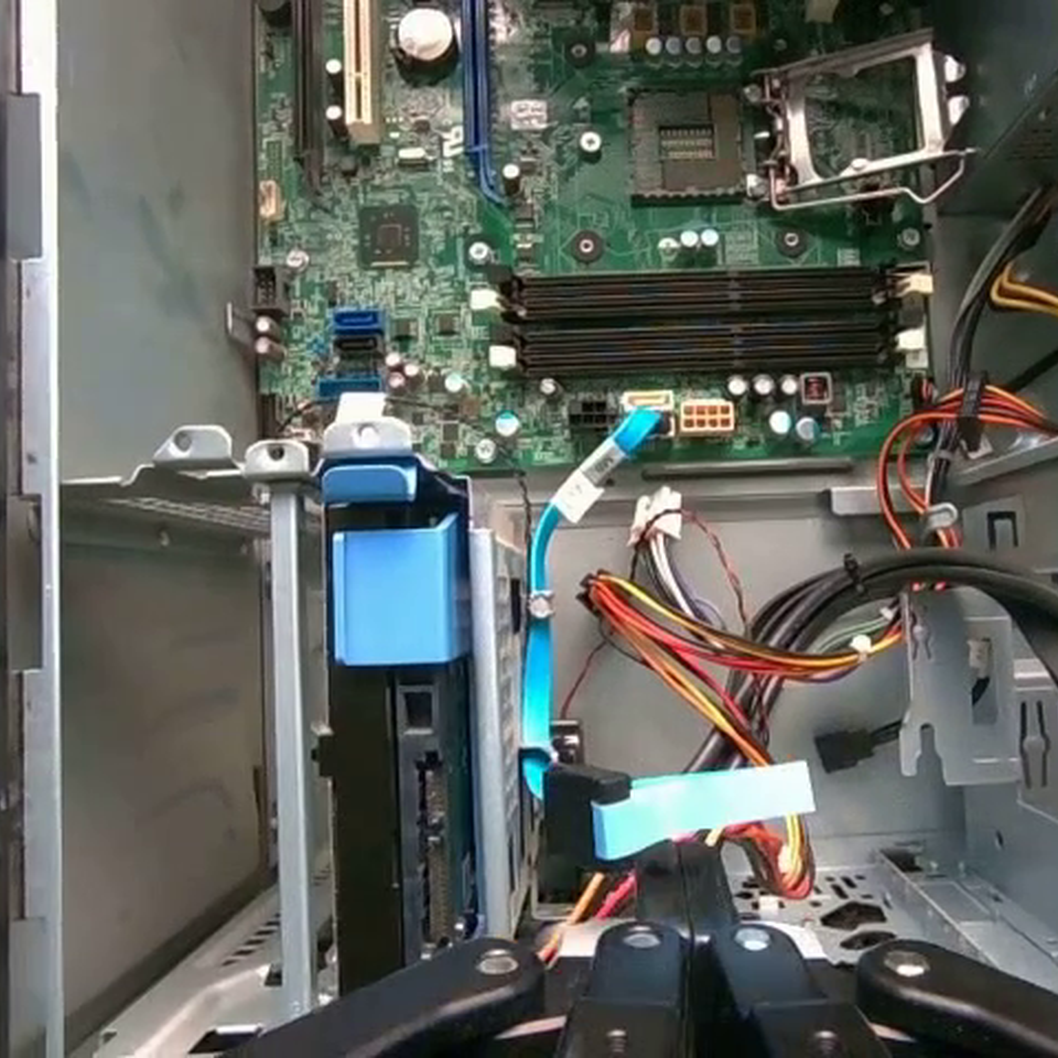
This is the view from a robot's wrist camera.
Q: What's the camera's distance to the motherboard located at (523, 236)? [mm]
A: 317
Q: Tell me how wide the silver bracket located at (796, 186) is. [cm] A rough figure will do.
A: 6
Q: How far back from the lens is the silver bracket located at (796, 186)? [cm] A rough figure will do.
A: 31
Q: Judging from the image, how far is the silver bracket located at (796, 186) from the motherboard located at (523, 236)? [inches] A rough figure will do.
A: 4
